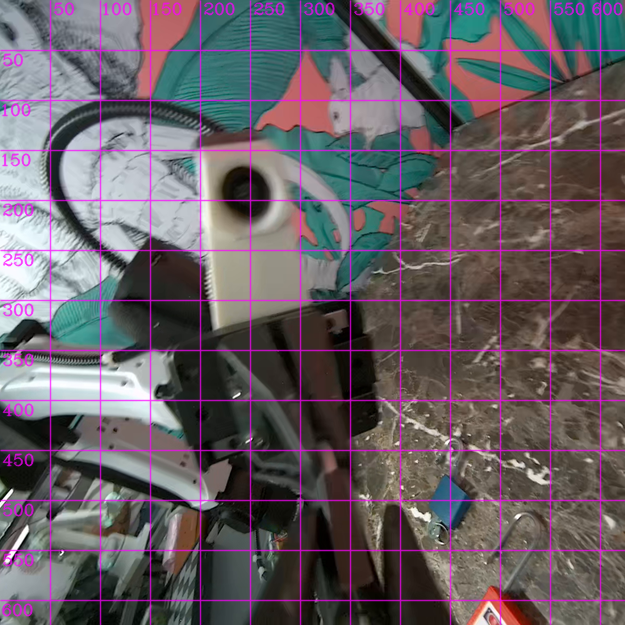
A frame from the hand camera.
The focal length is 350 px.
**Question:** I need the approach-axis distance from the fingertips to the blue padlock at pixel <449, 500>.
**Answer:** About 170 mm.

